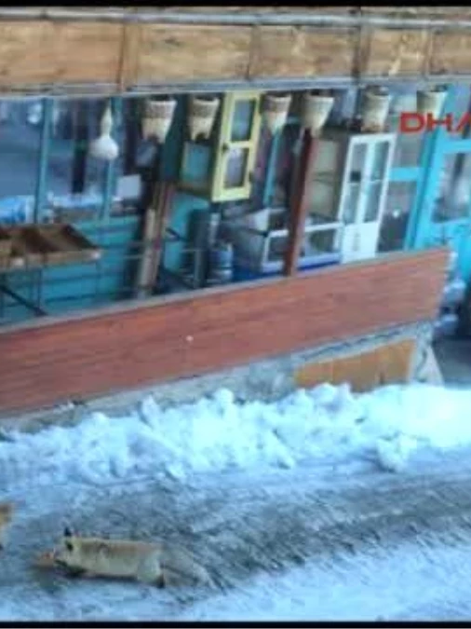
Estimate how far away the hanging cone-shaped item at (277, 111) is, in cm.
1066.4
